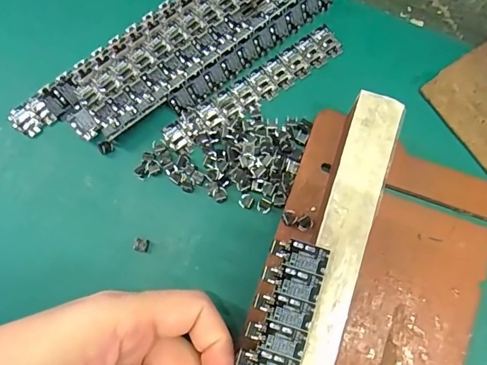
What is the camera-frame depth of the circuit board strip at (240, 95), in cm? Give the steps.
Opposite edges: (167, 146), (336, 38)
Physical size across the view: about 10.8 cm
Apparent size = sqrt((336 - 167)^2 + (146 - 38)^2) = 201 px
Focal length: about 430 px
Depth = focal length * physical size / apparent size = 430 * 10.8 / 201 = 23.1 cm
